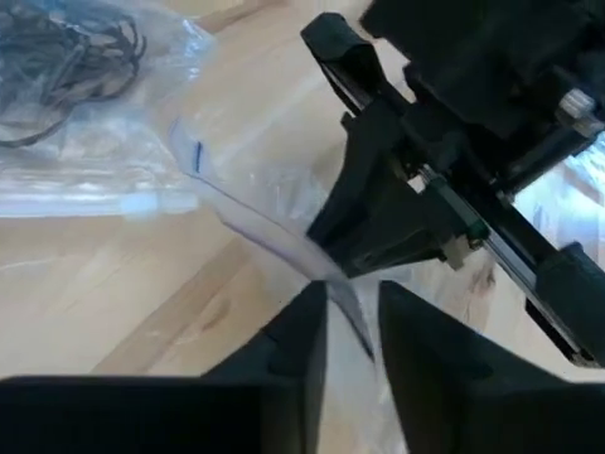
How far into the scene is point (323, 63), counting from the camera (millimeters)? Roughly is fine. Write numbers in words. One hundred ninety-one millimetres
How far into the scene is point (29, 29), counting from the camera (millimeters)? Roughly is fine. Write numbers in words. One hundred ninety-two millimetres
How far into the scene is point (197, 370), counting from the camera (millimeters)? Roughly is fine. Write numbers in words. One hundred sixty-four millimetres
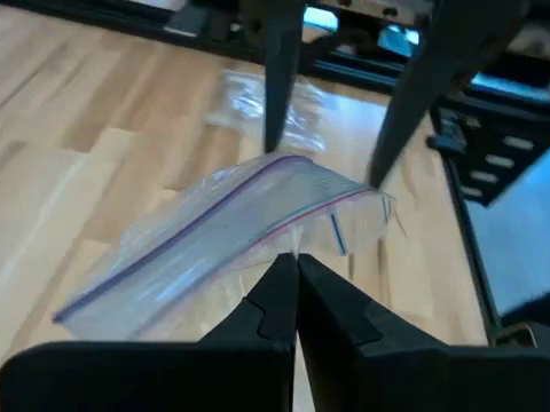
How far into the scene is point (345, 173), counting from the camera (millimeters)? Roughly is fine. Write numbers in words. Four hundred eighty-eight millimetres
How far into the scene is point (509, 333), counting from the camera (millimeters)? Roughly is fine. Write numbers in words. Three hundred fifty-five millimetres
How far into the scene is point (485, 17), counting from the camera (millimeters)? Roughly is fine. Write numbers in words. One hundred thirty-seven millimetres
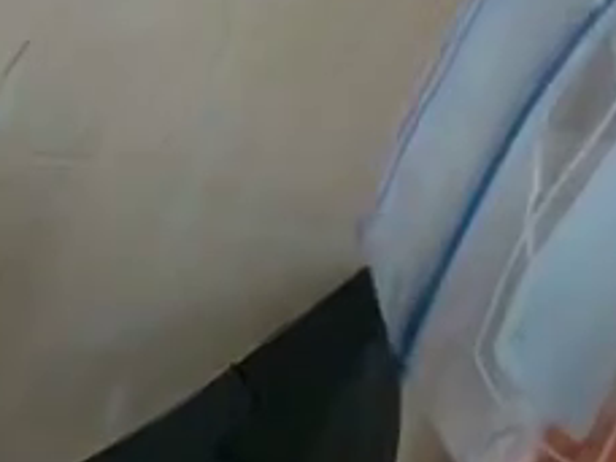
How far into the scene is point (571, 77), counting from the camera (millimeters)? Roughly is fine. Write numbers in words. One hundred twenty-nine millimetres
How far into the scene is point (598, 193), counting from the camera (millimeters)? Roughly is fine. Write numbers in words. One hundred twenty-nine millimetres
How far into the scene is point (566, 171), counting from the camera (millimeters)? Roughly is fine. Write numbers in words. One hundred twenty-eight millimetres
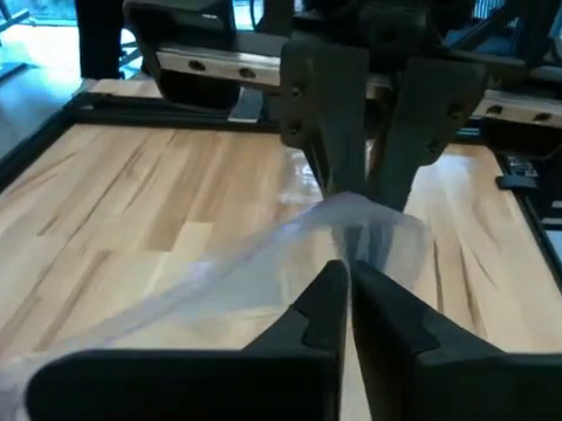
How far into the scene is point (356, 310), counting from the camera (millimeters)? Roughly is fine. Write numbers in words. Ninety-one millimetres
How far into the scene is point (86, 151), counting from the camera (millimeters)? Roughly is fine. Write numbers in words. Six hundred forty-four millimetres
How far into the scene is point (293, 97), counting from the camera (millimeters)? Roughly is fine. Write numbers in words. One hundred thirty-five millimetres
